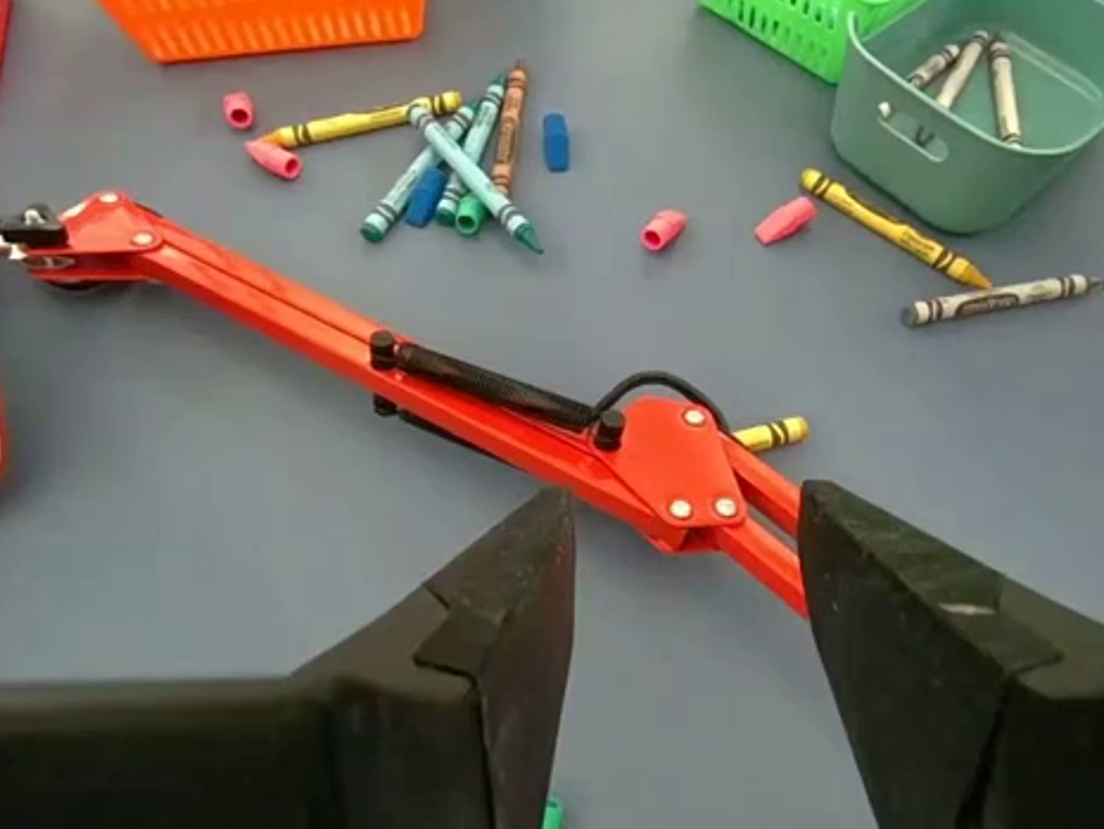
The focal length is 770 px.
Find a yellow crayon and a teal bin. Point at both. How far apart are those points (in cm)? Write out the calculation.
Yellow crayon: at (820, 186), depth ~ 33.3 cm
Teal bin: at (1090, 46), depth ~ 36.5 cm
Offset in the image plane ~ 15.9 cm
Depth offset = 36.5 - 33.3 = 3.2 cm
Straight-line distance = sqrt(offset in the image plane**2 + depth offset**2) = sqrt(15.9**2 + 3.2**2) = 16.2 cm
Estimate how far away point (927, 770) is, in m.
0.071
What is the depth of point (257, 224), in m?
0.315
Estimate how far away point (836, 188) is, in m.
0.331
